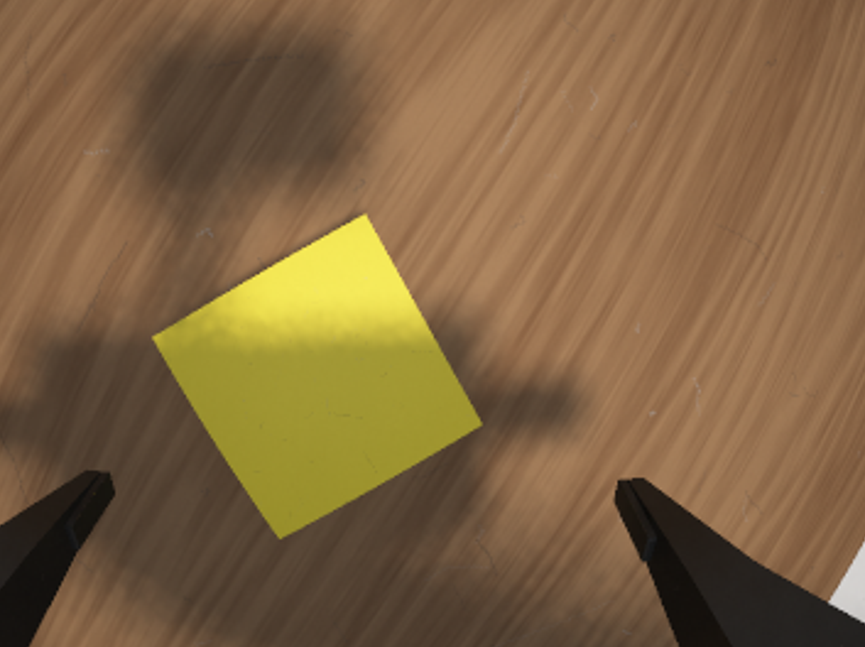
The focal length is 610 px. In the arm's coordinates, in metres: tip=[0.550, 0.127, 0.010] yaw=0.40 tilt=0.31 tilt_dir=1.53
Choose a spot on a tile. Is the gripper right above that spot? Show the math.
Tile: at (319, 378)
Where the gripper would land: (348, 444)
Error right in the picture ≈ -0.007 m
Error up in the picture ≈ 0.018 m
Picture right, in the arm's axes = (cos(yaw), sin(yaw)) = (cos(0.40), sin(0.40)) = (0.921, 0.389)
Picture up, in the arm's axes = (-sin(yaw), cos(yaw)) = (-0.389, 0.921)
Move = error right × picture right + error up × picture up = -0.007 × (0.921, 0.389) + 0.018 × (-0.389, 0.921) = (-0.013, 0.014) m
Goal = tip + move = (0.550, 0.127) + (-0.013, 0.014) = (0.537, 0.141) m
Distance to move = √((-0.013)² + 0.014²) = 0.019 m
Lined up (within 0.02 m)? 0.019 < 0.02, so yes
